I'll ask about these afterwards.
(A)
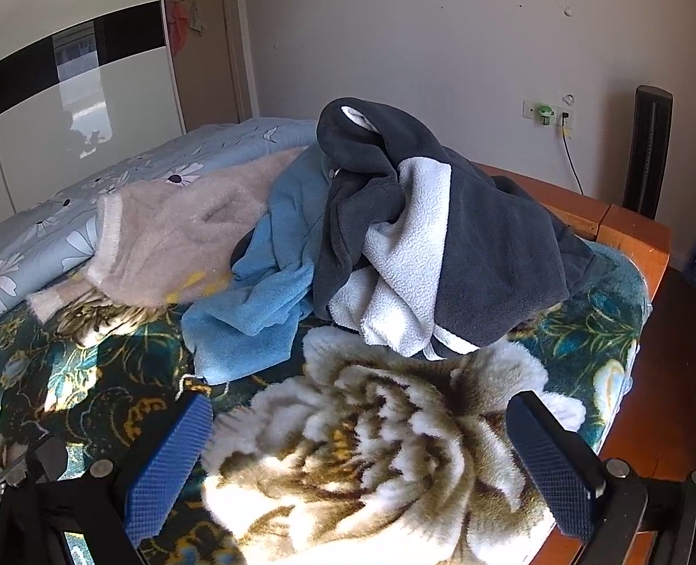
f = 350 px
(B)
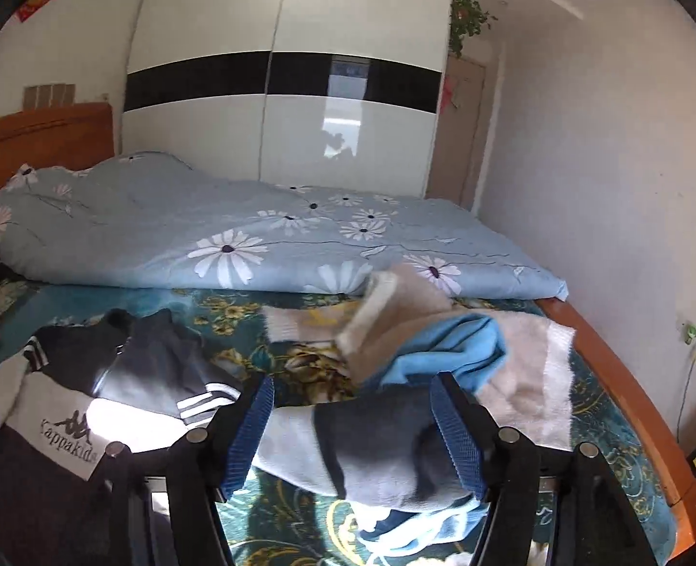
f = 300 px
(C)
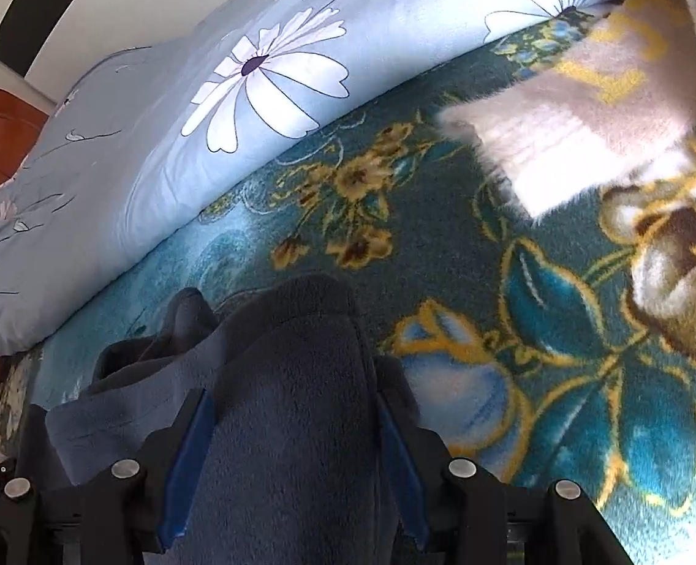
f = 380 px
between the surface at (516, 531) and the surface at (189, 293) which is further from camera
surface at (189, 293)
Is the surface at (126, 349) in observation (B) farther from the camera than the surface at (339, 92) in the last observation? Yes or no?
yes
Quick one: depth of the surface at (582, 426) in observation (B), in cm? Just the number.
32.9
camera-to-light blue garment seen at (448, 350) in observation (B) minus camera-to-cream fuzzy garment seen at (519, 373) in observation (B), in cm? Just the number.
-15.5
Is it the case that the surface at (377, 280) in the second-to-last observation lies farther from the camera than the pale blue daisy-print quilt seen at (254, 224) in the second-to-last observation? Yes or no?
no
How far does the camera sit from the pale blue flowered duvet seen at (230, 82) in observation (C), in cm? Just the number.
31.8
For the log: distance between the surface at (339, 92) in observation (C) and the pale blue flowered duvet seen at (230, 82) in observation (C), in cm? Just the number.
13.5
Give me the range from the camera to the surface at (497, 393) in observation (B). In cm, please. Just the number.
35.6
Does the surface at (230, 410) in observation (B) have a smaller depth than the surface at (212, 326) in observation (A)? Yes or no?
yes
